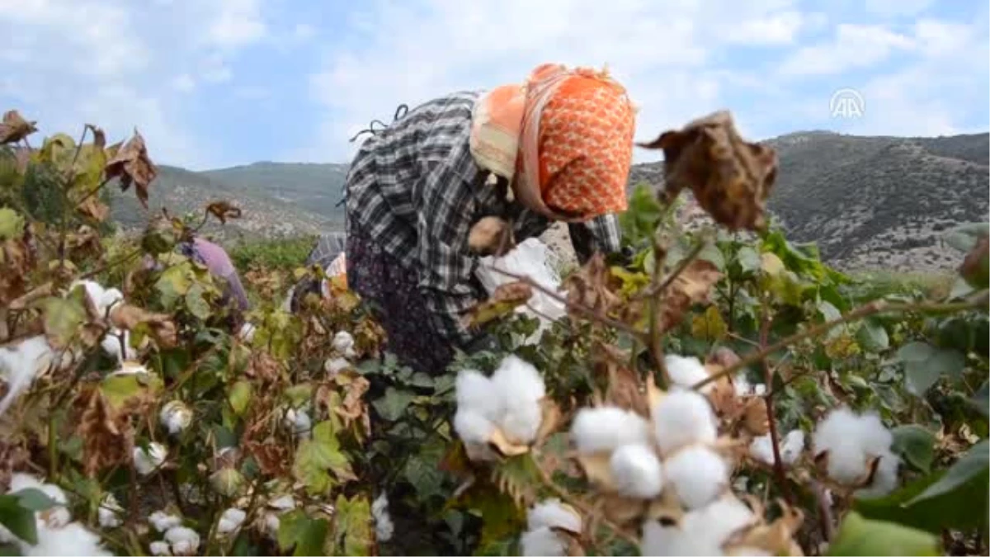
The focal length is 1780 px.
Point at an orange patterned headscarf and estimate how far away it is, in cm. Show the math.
Pixel: (559, 141)
Endpoints: (478, 101), (627, 174)
Apparent size = sqrt((627 - 478)^2 + (174 - 101)^2) = 166 px
Physical size: about 31.7 cm
Distance from the camera = focal length * physical size / apparent size = 1780 * 31.7 / 166 = 339.9 cm
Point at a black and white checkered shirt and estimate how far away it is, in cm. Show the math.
Pixel: (441, 206)
Endpoints: (366, 141), (582, 260)
Apparent size = sqrt((582 - 366)^2 + (260 - 141)^2) = 247 px
Physical size: about 50.9 cm
Distance from the camera = focal length * physical size / apparent size = 1780 * 50.9 / 247 = 366.8 cm
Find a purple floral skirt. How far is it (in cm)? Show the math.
Pixel: (396, 304)
Endpoints: (351, 222), (440, 373)
Apparent size = sqrt((440 - 351)^2 + (373 - 222)^2) = 175 px
Physical size: about 37.9 cm
Distance from the camera = focal length * physical size / apparent size = 1780 * 37.9 / 175 = 385.5 cm
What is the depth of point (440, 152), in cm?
359.3
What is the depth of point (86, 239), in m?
2.821
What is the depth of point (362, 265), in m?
3.923
